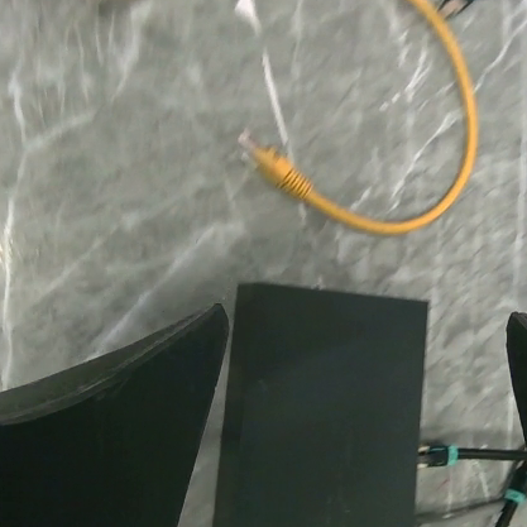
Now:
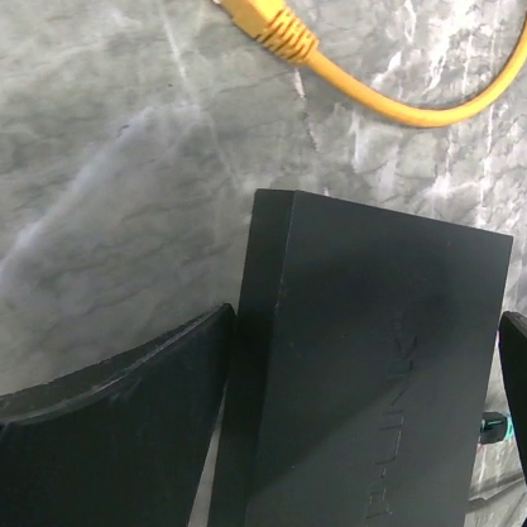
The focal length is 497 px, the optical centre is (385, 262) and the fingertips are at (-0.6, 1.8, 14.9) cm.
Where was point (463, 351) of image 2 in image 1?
[396, 387]
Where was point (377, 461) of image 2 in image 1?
[333, 467]
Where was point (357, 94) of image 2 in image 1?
[338, 216]
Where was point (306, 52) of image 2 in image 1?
[305, 193]
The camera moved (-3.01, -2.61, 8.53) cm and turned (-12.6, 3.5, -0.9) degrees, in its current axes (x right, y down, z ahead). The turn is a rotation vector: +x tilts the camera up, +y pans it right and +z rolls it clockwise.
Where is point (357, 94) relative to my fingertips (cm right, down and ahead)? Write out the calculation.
Same point in image 1: (338, 216)
Lens distortion: small
With the camera's turn undone = (338, 216) rotated by (12.6, -3.5, 0.9) degrees = (306, 100)
Shift in x = 306 - 357 = -51 px
Pixels from centre = 306 - 385 = -79 px
Depth = (focal length × move right - pixels from centre × move ahead) / shift = (497 × (-3.01) - (-79) × 8.53) / (-51) = (-1495.97 - (-673.87)) / (-51) = -822.1 / (-51) = 16.1 cm
Right of the camera = (x - centre x) × depth / focal length = (357 - 385) × 16.1 / 497 = -0.9 cm
Down from the camera = (y - centre y) × depth / focal length = (94 - 262) × 16.1 / 497 = -5.4 cm
Offset = (right, down, depth) - fingertips = (-0.9, -5.4, 16.1) - (-0.6, 1.8, 14.9) = (-0.3, -7.2, 1.2) cm
If I closed now, would that point be between the fingertips? no
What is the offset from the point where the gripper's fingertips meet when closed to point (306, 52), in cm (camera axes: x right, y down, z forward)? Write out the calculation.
Same point in image 1: (305, 193)
Lens distortion: small
With the camera's turn undone = (305, 193) rotated by (12.6, -3.5, 0.9) degrees = (270, 73)
Shift in x = 270 - 306 = -36 px
Pixels from centre = 270 - 385 = -115 px
Depth = (focal length × move right - pixels from centre × move ahead) / shift = (497 × (-3.01) - (-115) × 8.53) / (-36) = (-1495.97 - (-980.95)) / (-36) = -515.02 / (-36) = 14.3 cm
Right of the camera = (x - centre x) × depth / focal length = (306 - 385) × 14.3 / 497 = -2.3 cm
Down from the camera = (y - centre y) × depth / focal length = (52 - 262) × 14.3 / 497 = -6.0 cm
Offset = (right, down, depth) - fingertips = (-2.3, -6.0, 14.3) - (-0.6, 1.8, 14.9) = (-1.7, -7.8, -0.6) cm
If I closed now, would that point be between the fingertips? no
